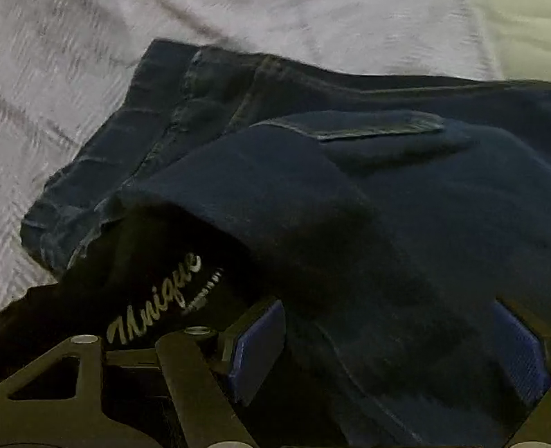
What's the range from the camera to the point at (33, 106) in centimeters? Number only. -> 35.3
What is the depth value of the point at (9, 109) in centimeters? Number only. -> 35.1
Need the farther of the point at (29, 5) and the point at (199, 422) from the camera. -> point at (29, 5)
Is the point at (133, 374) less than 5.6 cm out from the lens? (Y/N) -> N
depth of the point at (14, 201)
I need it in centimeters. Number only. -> 32.0
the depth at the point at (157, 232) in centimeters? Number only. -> 18.5
